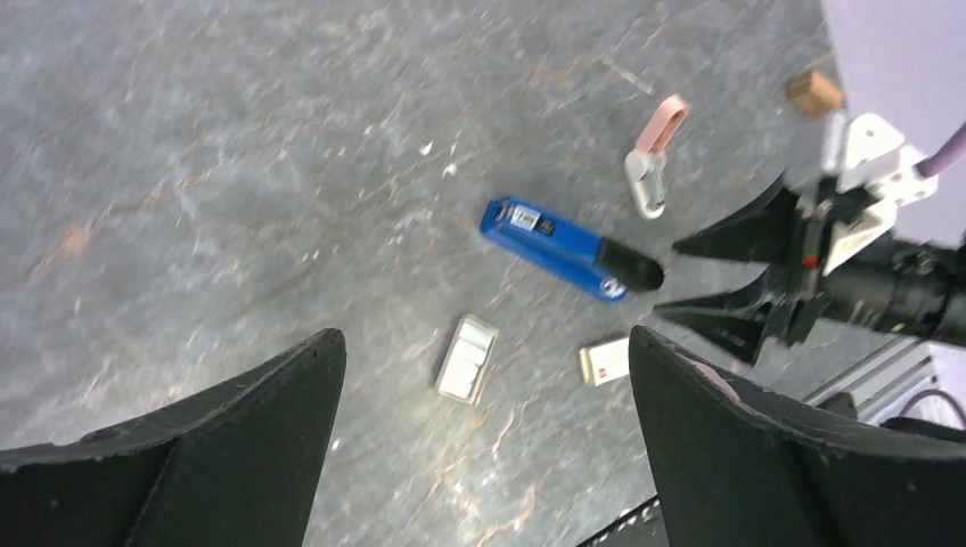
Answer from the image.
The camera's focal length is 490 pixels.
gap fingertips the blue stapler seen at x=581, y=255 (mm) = 247
